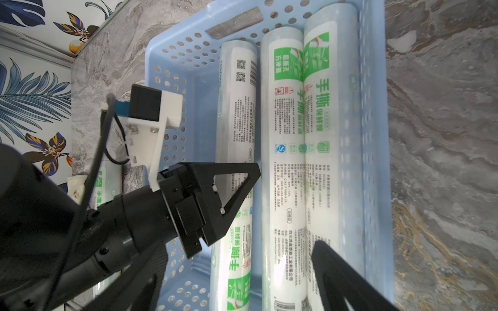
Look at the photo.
Q: Where does the light-blue basket at pixel [182, 54] sit, left or right, with respect to the gripper?
A: Left.
Q: How far forward until the jaws are level with the light-blue basket at pixel [182, 54]?
A: 22.0 centimeters.
Q: Is moving up or moving down in the wrist cam view what aims the gripper at the light-blue basket at pixel [182, 54]?
A: Up.
